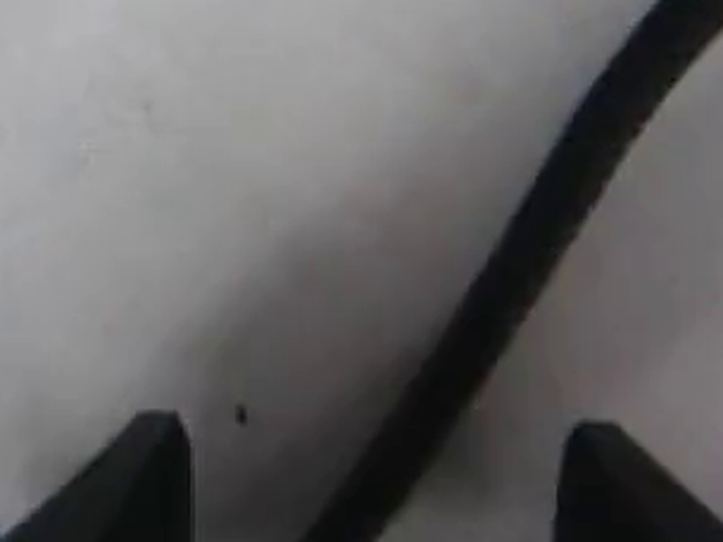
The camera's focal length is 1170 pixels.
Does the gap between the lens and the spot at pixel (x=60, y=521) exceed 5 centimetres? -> Yes
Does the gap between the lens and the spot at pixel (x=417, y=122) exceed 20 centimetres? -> No
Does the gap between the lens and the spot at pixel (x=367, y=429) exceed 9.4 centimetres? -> Yes
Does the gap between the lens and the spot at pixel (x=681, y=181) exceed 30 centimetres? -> No
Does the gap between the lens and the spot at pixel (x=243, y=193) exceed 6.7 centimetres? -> Yes
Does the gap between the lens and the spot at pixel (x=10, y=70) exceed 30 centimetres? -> No
